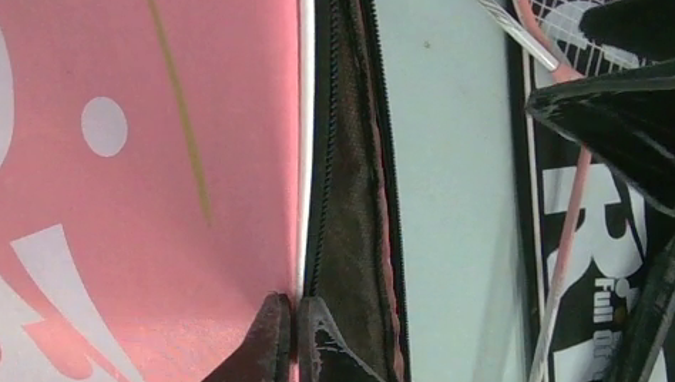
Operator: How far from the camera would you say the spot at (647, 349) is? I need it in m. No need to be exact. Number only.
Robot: 0.41
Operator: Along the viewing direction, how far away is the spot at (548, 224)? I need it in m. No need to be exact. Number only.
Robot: 0.40
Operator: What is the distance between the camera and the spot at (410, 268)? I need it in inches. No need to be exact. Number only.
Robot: 14
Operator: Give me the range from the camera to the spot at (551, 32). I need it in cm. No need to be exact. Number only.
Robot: 40
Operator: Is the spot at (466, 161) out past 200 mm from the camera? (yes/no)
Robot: yes
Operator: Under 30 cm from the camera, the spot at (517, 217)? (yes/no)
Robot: no
